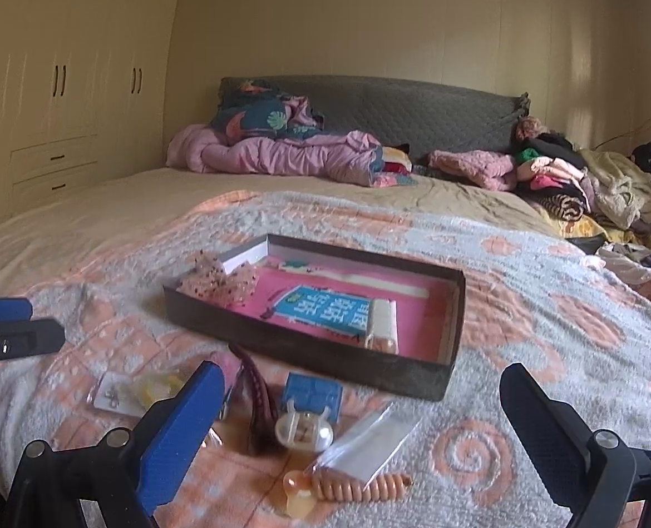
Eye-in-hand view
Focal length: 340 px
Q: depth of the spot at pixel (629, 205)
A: 1135 mm
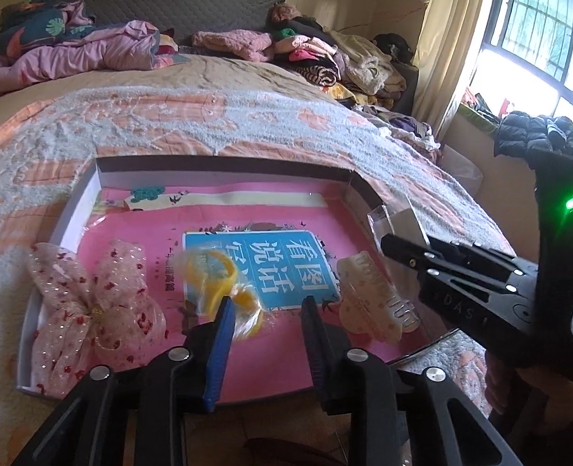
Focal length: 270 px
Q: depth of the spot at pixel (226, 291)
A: 164 mm
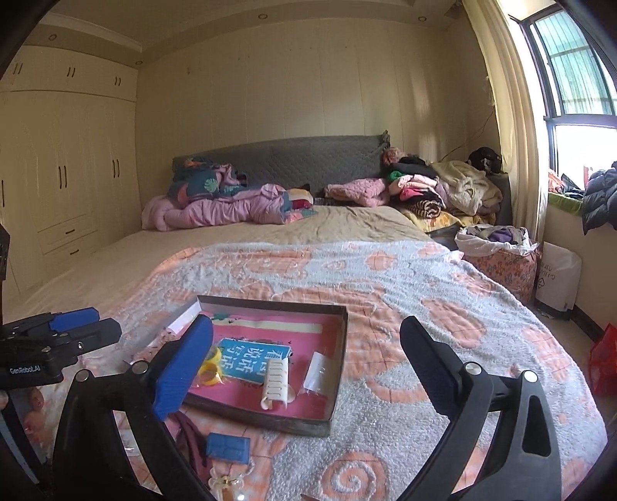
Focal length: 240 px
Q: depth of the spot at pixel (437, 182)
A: 1464 mm
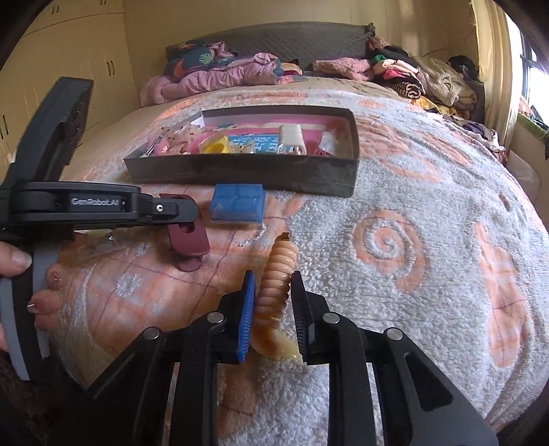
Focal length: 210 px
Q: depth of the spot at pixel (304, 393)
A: 83 mm
